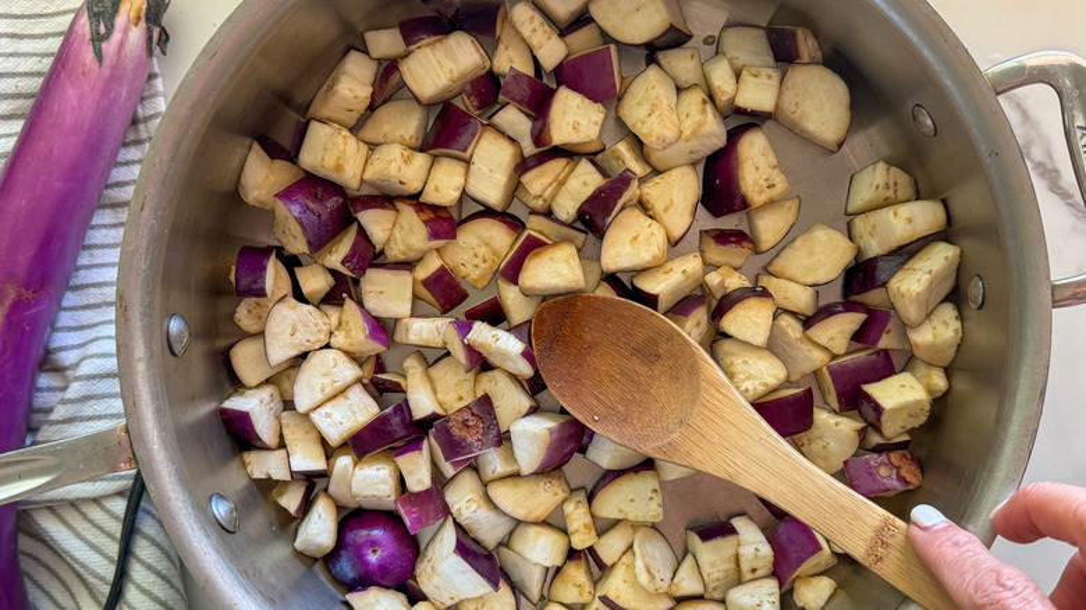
The scene depth at the diced eggplant cube at (443, 67) is 14.2 inches.
In the real scene, the surface at (655, 245) and the diced eggplant cube at (443, 67) are separated by 3.5 inches, point to point.
The estimated distance from the surface at (1075, 414) to the surface at (241, 213) is 11.4 inches.
The surface at (655, 245) has a depth from the camera of 14.1 inches.
